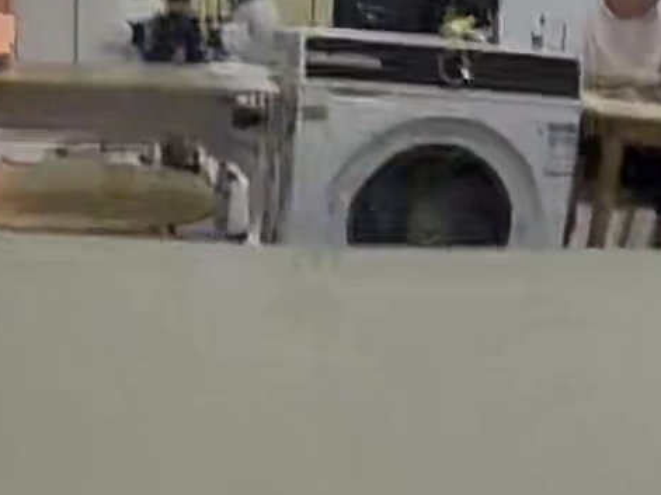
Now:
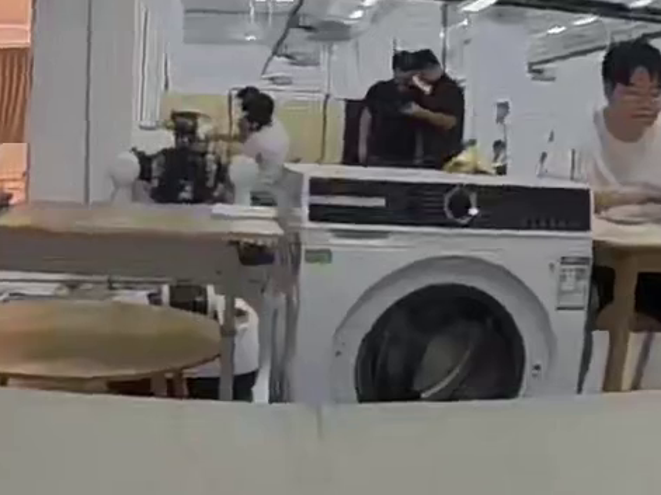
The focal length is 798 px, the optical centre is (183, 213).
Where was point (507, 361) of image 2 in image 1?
[494, 220]
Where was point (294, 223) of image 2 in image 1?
[290, 81]
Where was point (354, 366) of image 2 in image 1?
[346, 220]
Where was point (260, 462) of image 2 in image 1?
[256, 294]
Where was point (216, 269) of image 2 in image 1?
[210, 129]
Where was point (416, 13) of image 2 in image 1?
out of view
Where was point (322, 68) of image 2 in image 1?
out of view
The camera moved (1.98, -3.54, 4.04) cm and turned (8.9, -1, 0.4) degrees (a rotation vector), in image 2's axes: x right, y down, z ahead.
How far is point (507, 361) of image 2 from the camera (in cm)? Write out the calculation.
Match in image 1: (494, 220)
Lens distortion: too large to triangulate
Depth by eye ~ 149.1 cm
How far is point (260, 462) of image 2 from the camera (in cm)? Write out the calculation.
Match in image 1: (256, 294)
Lens distortion: too large to triangulate
Depth by eye ~ 79.9 cm
